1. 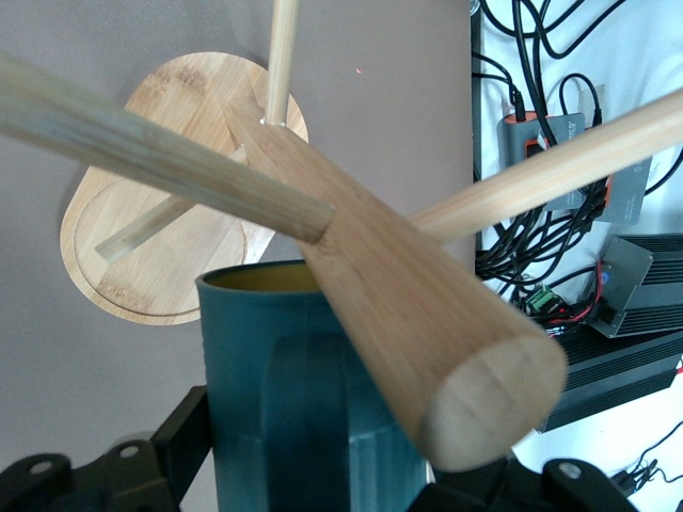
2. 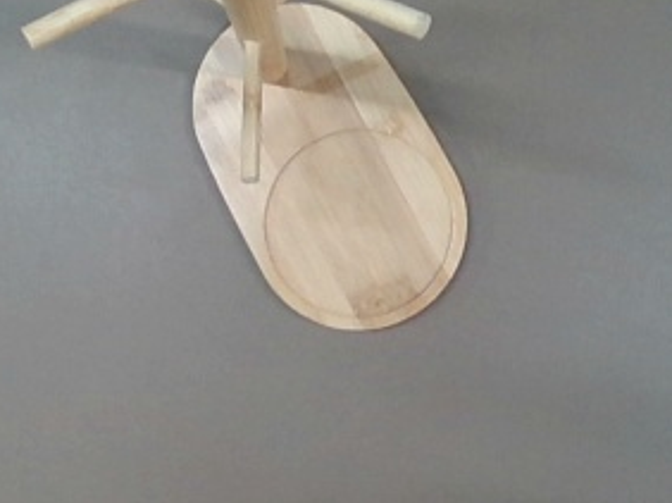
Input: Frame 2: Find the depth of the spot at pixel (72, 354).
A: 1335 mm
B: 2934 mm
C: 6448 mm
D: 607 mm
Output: D: 607 mm
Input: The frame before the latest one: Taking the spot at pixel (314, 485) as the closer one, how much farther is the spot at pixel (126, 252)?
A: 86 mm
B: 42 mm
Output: A: 86 mm
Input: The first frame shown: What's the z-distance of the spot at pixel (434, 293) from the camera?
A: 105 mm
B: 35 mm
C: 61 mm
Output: C: 61 mm
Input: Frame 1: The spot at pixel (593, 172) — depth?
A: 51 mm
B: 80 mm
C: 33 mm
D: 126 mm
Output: B: 80 mm
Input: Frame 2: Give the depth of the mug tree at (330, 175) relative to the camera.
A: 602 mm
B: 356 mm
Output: A: 602 mm
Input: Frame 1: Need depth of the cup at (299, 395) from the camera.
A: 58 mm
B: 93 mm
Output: B: 93 mm
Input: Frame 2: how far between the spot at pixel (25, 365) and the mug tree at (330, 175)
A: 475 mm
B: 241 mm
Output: B: 241 mm
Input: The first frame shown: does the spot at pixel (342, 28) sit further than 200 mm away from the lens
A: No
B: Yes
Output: B: Yes
